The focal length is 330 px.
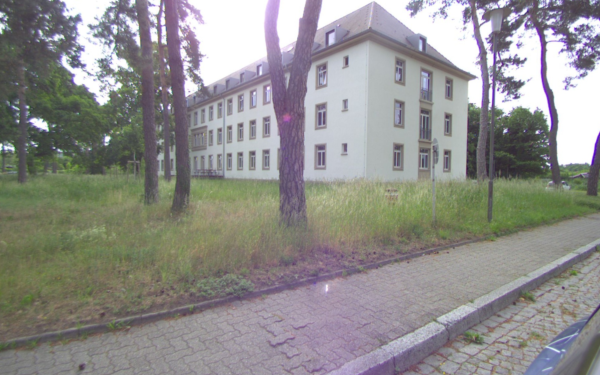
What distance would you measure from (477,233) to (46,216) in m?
10.9

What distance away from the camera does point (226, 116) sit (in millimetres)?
43549

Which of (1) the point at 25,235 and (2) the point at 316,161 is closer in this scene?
(1) the point at 25,235

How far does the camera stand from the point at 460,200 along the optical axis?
935 centimetres

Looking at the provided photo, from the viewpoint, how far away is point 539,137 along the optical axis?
68154mm

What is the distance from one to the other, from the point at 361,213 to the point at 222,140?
1579 inches

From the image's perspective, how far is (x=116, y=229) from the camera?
22.4 feet

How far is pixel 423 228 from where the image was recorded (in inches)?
278

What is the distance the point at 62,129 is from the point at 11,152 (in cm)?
630

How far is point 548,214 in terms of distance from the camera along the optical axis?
10752mm

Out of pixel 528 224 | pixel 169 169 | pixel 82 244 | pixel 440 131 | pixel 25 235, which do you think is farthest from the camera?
pixel 169 169

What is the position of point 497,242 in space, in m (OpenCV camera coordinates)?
(4.24, 1.13, 7.23)

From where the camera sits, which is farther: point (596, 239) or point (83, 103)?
point (83, 103)

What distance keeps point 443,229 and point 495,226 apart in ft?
5.80

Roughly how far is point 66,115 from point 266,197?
4207 cm

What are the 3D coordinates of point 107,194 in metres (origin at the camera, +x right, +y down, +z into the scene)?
(-9.14, 0.32, 15.43)

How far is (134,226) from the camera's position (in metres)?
7.31

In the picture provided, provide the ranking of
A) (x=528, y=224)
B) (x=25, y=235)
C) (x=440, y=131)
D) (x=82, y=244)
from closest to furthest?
1. (x=82, y=244)
2. (x=25, y=235)
3. (x=528, y=224)
4. (x=440, y=131)

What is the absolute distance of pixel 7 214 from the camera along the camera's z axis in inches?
340

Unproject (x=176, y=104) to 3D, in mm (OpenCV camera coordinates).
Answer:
(-3413, -2194, 9000)

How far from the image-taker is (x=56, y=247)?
16.3 feet

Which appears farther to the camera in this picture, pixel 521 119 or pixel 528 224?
pixel 521 119

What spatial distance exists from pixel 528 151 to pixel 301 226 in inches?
3085
